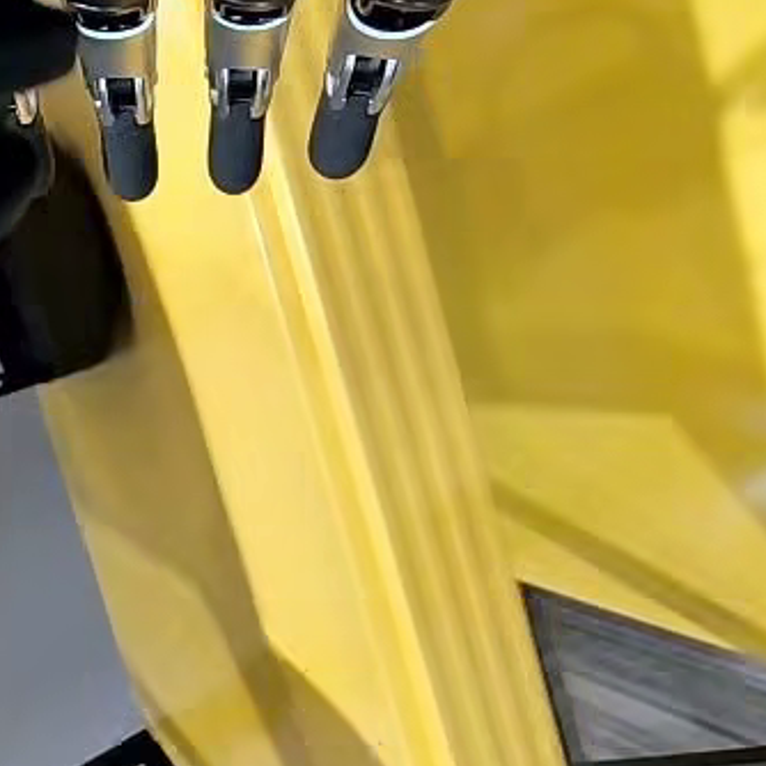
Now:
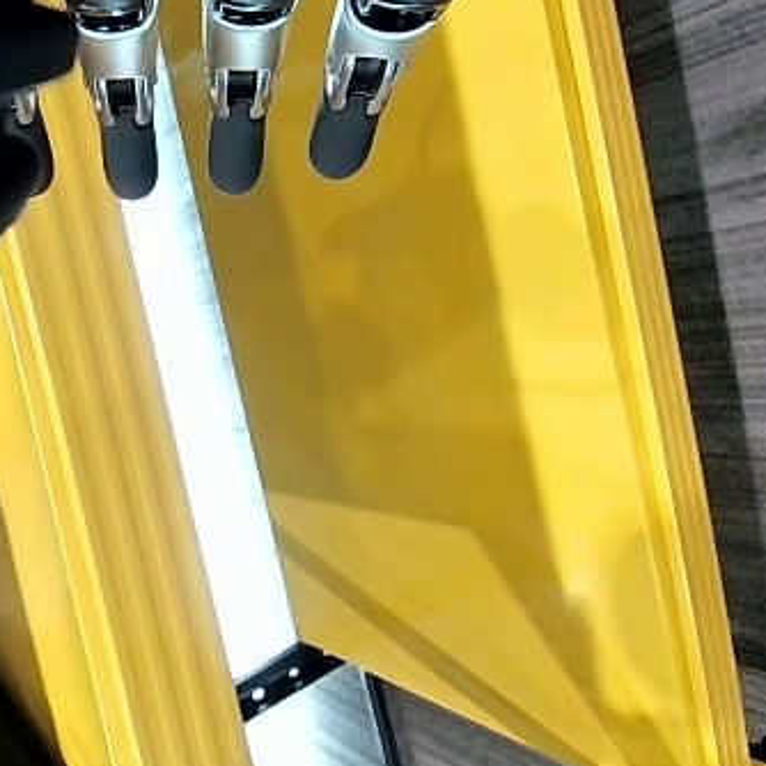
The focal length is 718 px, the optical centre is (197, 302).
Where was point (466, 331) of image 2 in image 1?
[672, 195]
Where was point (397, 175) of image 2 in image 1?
[582, 20]
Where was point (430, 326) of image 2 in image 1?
[622, 195]
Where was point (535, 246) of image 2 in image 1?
out of view
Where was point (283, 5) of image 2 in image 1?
on the gripper
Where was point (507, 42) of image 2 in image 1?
out of view
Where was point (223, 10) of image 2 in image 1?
on the gripper
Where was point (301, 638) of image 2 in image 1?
hidden
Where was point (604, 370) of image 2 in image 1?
out of view
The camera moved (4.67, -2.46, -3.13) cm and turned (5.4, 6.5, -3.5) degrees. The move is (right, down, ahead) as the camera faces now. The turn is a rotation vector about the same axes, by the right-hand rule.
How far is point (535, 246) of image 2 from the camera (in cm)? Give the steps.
Match in image 1: out of view, so can't triangulate
Depth by eye ~ 41.7 cm
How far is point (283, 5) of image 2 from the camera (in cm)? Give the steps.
Match in image 1: it moves with the camera, so can't triangulate
Depth by eye ~ 14.0 cm
